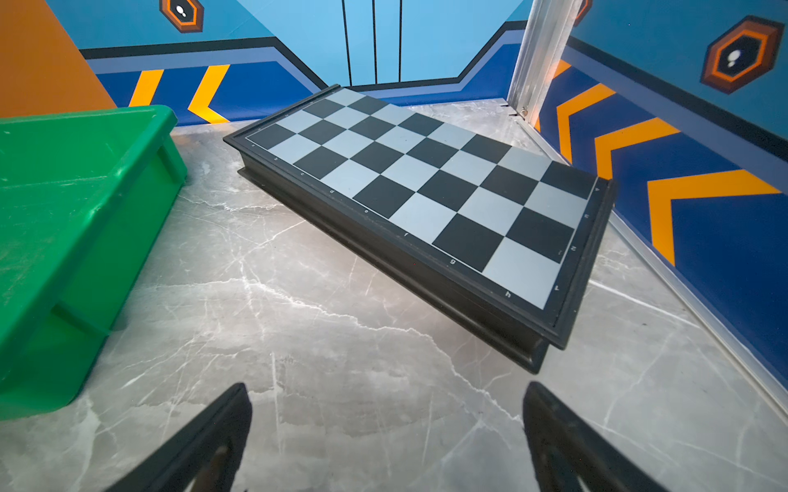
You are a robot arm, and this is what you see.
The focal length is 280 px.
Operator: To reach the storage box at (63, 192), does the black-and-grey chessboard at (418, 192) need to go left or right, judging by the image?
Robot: Left.
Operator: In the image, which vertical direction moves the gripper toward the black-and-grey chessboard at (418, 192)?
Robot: Up.
